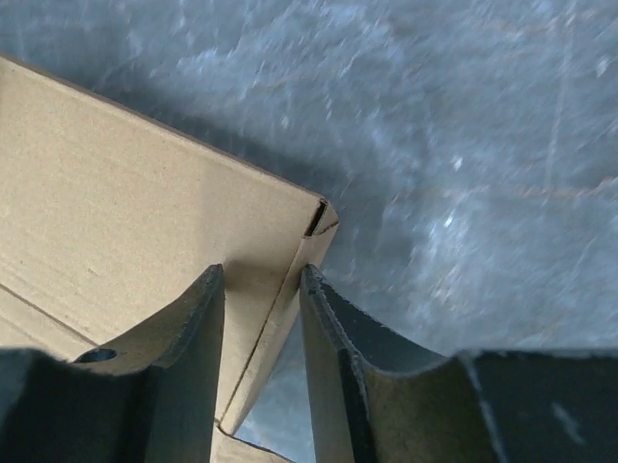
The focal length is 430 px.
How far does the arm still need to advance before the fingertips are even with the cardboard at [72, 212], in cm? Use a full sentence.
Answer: Along where the gripper points, the separation between its tips and the cardboard at [72, 212] is 2.9 centimeters.
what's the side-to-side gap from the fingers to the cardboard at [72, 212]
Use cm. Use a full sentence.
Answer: Laterally, the cardboard at [72, 212] lies away from the gripper tips by 7.4 centimeters left.
